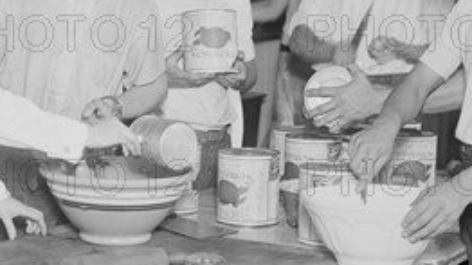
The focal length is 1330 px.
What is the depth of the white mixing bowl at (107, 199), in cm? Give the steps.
Endpoints: (42, 177), (191, 178)
True span ≈ 38.1 cm
Span in the image = √((191 − 42)² + (178 − 177)²) = 149 px
Distance = focal length × true span / span in the image = 1330 × 38.1 / 149 = 340.1 cm
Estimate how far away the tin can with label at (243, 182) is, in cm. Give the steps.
Endpoints: (247, 147), (247, 227)
True span ≈ 22.7 cm
Span in the image = 227 − 147 = 80 px
Distance = focal length × true span / span in the image = 1330 × 22.7 / 80 = 377.4 cm
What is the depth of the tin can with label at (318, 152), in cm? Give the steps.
Endpoints: (282, 152), (342, 152)
True span ≈ 17.7 cm
Span in the image = 342 − 282 = 60 px
Distance = focal length × true span / span in the image = 1330 × 17.7 / 60 = 392.4 cm
